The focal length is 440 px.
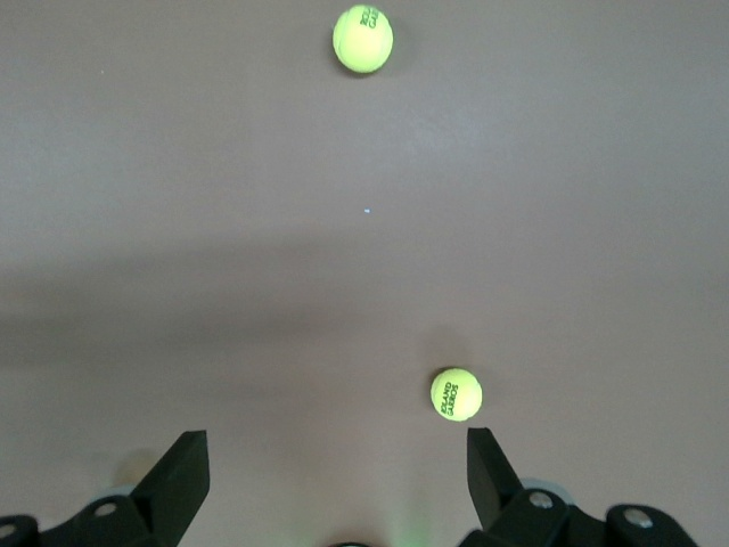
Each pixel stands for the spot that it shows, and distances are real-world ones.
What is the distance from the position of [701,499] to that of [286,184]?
31.16 inches

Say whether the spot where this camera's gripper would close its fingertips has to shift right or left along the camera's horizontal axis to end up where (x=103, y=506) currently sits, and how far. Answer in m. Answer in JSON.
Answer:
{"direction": "left", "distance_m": 0.050}

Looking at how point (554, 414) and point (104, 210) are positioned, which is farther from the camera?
point (554, 414)

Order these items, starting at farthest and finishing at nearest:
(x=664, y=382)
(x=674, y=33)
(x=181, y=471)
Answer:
1. (x=664, y=382)
2. (x=674, y=33)
3. (x=181, y=471)

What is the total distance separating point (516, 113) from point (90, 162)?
0.545m

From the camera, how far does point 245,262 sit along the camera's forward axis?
1.934 ft

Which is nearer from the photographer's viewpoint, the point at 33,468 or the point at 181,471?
the point at 181,471

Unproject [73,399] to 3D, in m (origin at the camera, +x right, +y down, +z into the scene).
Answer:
(-0.422, 0.178, 0.627)

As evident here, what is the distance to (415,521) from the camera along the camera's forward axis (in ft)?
2.243

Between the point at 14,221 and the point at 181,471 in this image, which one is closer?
the point at 181,471

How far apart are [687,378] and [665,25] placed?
481 millimetres

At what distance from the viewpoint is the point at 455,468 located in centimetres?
66.5

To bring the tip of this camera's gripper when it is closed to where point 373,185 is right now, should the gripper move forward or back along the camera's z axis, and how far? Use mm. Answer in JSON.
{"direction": "forward", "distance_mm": 407}

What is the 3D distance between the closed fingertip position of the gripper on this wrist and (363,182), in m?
0.444

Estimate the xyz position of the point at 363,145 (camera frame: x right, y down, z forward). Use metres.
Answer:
(-0.004, -0.165, 0.560)

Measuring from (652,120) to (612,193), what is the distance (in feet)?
0.332

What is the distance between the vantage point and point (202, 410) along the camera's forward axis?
63.4 centimetres

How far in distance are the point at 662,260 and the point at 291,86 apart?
0.547 metres

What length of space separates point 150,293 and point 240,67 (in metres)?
0.317

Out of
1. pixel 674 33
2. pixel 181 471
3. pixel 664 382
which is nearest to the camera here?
pixel 181 471

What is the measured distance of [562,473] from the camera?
671 mm

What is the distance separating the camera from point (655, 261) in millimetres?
601

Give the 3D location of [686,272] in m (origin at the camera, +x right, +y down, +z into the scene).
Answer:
(0.442, -0.003, 0.605)

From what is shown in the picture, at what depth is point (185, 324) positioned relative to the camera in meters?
0.606

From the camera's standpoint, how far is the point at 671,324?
62.1 centimetres

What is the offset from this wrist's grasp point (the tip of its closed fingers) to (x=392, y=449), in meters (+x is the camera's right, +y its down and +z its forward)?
(0.048, 0.200, 0.491)

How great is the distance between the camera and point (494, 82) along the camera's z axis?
0.547 meters
